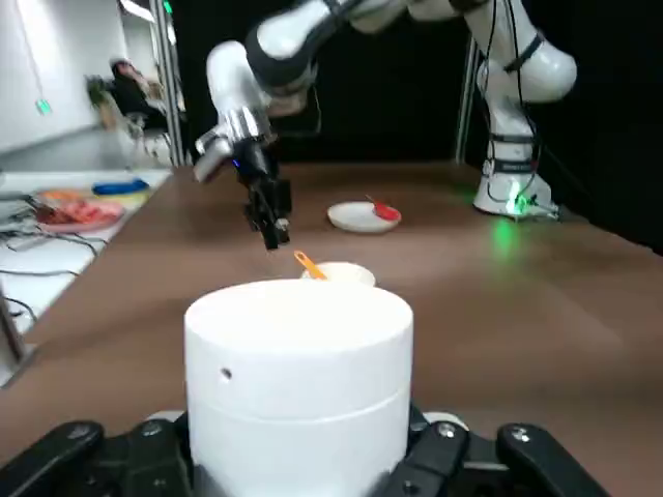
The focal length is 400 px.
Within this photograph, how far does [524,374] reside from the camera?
0.510 m

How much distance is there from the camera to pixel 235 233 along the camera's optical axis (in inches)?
36.90

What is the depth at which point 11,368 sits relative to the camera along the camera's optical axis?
0.495 m

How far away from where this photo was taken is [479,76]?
3.424 ft

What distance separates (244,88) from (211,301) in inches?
24.52

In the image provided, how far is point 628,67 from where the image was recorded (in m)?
0.908

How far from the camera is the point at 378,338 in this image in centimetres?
8.5

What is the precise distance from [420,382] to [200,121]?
1389mm

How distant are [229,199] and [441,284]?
70.8 cm

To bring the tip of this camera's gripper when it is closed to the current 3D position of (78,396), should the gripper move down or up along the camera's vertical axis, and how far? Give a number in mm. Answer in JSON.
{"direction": "down", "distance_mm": 116}

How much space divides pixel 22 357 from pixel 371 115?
1416 mm

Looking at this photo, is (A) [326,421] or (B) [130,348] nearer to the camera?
(A) [326,421]

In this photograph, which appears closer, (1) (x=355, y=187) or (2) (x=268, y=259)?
(2) (x=268, y=259)

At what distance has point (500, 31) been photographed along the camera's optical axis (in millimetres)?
874

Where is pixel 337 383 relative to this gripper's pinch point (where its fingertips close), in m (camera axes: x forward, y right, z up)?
(-0.077, 0.009, 0.025)

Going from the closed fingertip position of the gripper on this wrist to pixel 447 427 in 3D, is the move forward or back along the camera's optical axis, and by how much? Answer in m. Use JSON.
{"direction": "back", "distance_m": 0.051}

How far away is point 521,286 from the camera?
28.41 inches

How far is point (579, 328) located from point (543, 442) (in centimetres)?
60.3

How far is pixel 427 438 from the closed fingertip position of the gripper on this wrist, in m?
0.064

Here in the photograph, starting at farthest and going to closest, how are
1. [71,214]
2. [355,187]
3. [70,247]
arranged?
1. [355,187]
2. [71,214]
3. [70,247]

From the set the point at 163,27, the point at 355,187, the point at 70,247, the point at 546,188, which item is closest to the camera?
the point at 70,247

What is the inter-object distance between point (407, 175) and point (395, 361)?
143.7cm

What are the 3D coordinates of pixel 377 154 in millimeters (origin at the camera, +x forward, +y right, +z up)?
(1689, 186, 418)

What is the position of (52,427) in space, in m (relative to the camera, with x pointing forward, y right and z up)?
(0.426, -0.300, -0.185)

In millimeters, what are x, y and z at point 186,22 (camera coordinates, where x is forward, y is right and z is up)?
(1403, -516, 818)

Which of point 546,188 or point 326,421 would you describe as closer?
point 326,421

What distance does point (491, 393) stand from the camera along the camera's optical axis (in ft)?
1.566
